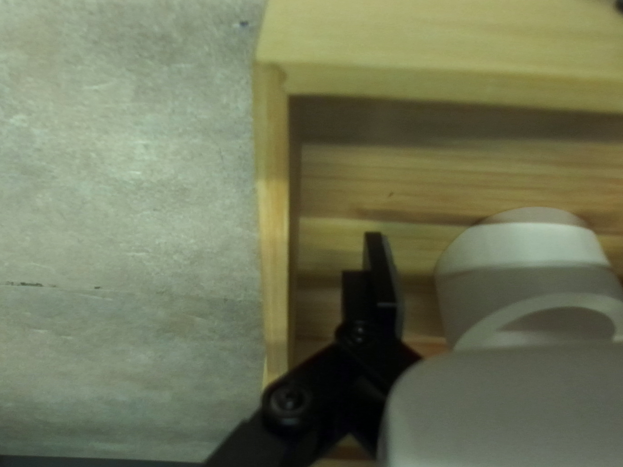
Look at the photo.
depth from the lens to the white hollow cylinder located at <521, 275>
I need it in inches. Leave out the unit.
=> 6.5
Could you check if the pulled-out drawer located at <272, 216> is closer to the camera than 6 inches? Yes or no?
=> yes
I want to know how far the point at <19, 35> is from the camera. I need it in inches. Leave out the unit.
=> 5.6
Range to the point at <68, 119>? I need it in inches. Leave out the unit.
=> 6.5
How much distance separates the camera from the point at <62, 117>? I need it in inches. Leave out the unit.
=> 6.5
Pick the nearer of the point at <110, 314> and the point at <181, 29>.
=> point at <181, 29>
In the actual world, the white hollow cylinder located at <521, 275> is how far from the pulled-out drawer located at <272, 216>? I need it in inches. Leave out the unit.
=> 4.3
